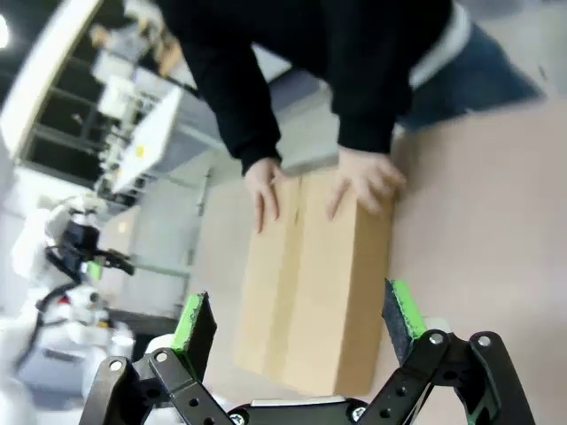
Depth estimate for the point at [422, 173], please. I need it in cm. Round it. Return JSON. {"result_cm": 50}
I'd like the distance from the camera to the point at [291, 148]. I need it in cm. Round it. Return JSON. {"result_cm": 221}
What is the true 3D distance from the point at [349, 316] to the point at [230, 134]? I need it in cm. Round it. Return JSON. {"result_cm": 41}
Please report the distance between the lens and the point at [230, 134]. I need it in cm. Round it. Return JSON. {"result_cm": 63}
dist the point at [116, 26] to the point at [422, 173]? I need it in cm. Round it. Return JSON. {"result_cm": 587}
